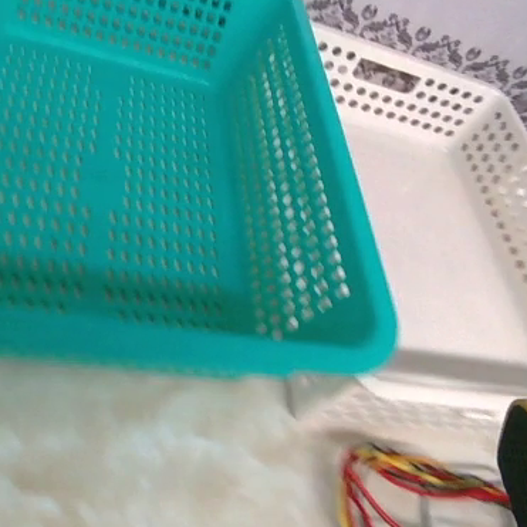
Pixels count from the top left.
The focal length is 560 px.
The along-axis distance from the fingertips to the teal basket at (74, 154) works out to 30.9 centimetres.
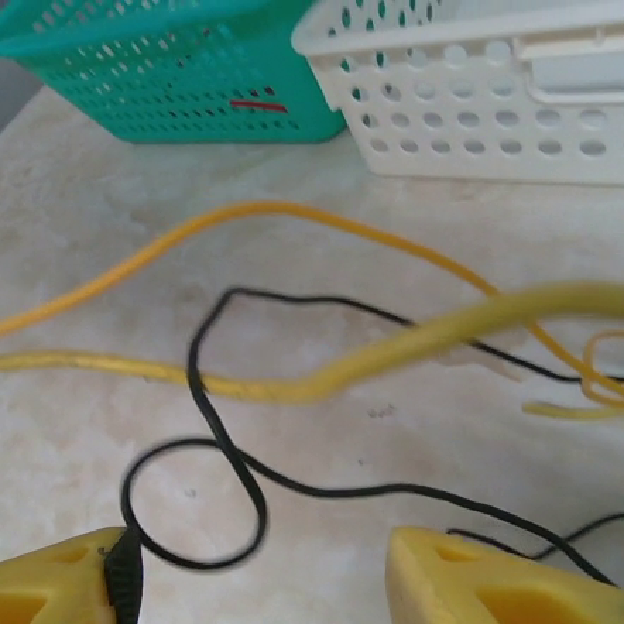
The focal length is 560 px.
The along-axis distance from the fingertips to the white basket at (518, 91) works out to 14.9 centimetres.
